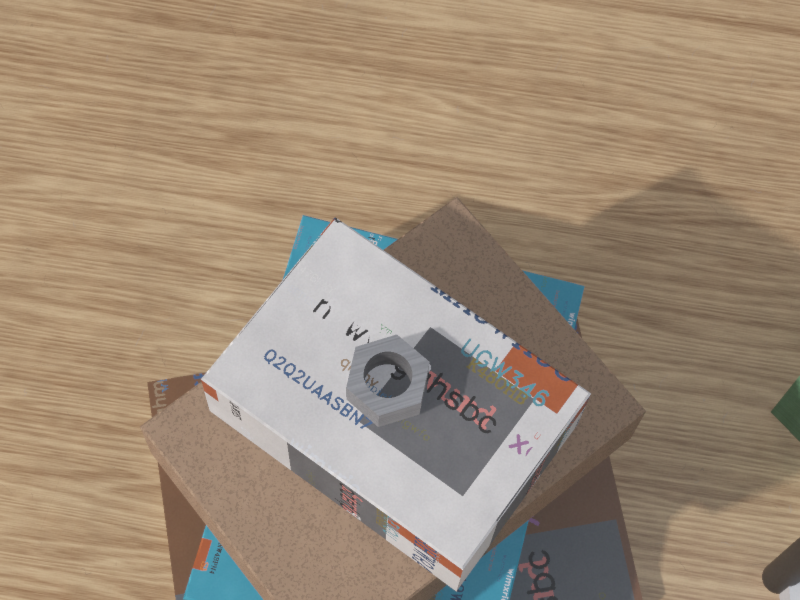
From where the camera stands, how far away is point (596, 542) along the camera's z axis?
2.232 feet

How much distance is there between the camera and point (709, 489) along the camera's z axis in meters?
0.70

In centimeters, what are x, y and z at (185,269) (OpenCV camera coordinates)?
(-9.6, -1.4, 73.1)

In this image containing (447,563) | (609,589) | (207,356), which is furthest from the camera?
(207,356)

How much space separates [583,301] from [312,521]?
7.87 inches

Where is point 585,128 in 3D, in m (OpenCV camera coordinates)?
(0.086, -0.080, 0.761)

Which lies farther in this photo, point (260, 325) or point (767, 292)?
point (767, 292)

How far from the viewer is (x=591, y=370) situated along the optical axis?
23.96 inches

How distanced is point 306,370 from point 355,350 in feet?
0.07

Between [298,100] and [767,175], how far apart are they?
0.22m

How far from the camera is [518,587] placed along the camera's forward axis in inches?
26.49

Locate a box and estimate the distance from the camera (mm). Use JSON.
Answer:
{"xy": [414, 462], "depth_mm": 555}

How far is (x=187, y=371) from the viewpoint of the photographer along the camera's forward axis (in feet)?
2.34

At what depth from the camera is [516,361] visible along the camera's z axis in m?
0.57

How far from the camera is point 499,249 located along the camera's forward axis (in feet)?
2.05

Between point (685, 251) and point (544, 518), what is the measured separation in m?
0.14

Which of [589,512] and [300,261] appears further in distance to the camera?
[589,512]

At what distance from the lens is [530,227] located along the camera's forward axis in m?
0.74
